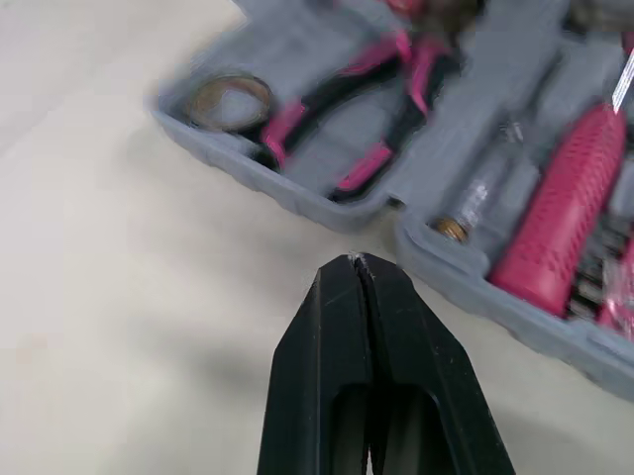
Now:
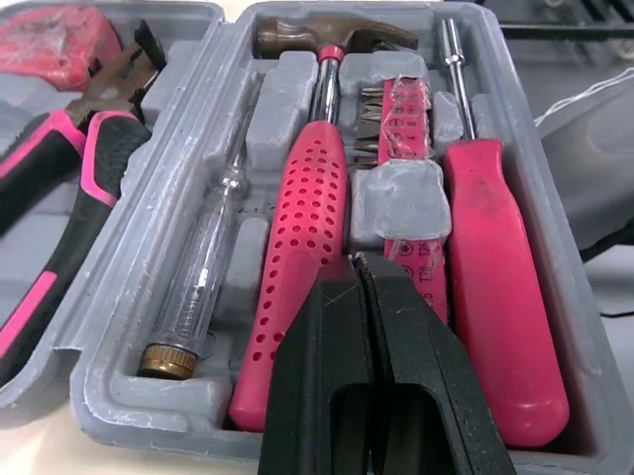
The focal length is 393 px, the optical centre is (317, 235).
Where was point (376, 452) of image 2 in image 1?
on the gripper
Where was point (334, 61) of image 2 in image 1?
out of view
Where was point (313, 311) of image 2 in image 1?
on the gripper
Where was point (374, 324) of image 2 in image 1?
on the gripper
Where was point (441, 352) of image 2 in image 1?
on the gripper
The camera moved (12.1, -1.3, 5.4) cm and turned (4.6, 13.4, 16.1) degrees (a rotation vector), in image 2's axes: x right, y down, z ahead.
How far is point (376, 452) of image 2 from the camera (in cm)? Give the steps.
In image 1: it moves with the camera, so can't triangulate
Depth by eye ~ 6.5 cm
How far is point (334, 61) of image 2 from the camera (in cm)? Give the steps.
In image 1: out of view, so can't triangulate
Depth by eye ~ 16.4 cm
